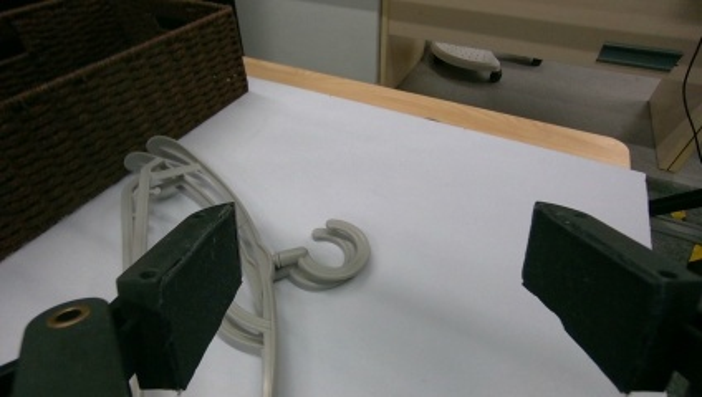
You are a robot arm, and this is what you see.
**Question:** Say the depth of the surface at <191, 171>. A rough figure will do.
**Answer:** 15in

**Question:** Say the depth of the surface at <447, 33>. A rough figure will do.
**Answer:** 54in

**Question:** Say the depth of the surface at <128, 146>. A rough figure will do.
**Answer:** 16in

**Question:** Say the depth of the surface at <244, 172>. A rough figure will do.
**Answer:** 16in

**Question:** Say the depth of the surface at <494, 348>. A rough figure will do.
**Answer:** 10in

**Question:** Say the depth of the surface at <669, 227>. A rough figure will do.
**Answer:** 45in

